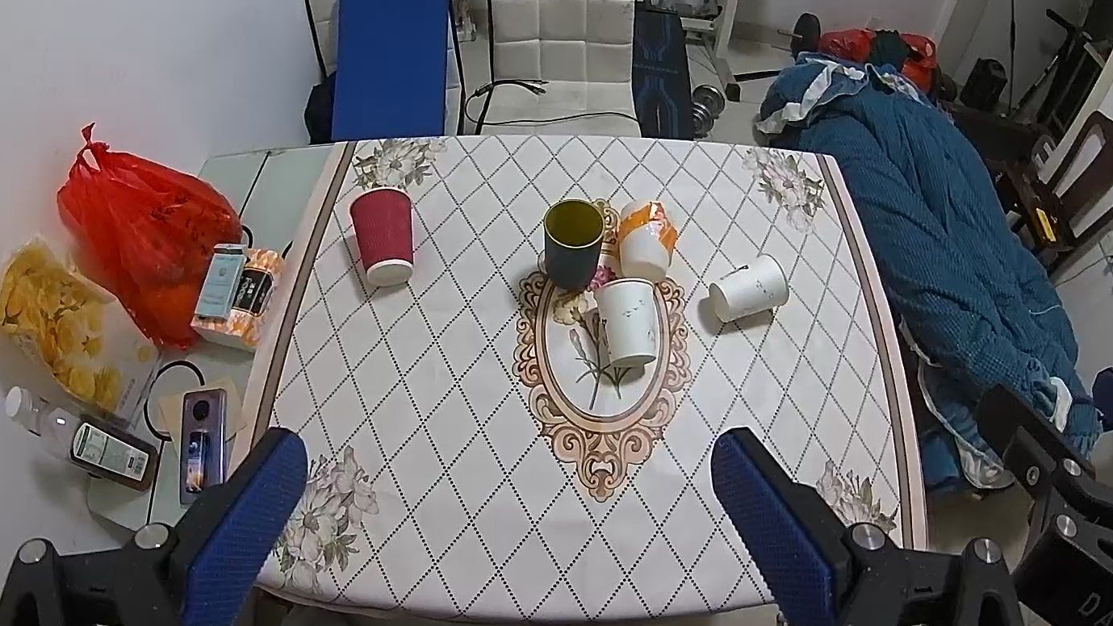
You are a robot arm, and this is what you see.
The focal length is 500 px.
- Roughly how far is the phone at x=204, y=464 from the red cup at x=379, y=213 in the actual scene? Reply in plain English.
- Measured in 3D, the distance from the phone at x=204, y=464 to the red cup at x=379, y=213 is 41.4 centimetres.
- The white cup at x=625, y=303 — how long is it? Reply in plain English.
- The span of the white cup at x=625, y=303 along its longest direction is 10.2 centimetres.
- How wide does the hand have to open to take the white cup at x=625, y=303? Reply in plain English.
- The breadth of the white cup at x=625, y=303 is about 6.6 centimetres.
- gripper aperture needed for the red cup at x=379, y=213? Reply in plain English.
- For the red cup at x=379, y=213, the width is 7.4 centimetres.
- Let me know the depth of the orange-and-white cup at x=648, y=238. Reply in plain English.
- Along the camera's viewing axis, the orange-and-white cup at x=648, y=238 is 60.4 centimetres out.
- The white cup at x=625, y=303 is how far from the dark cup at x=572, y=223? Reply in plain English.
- The straight-line distance between the dark cup at x=572, y=223 and the white cup at x=625, y=303 is 11.7 centimetres.
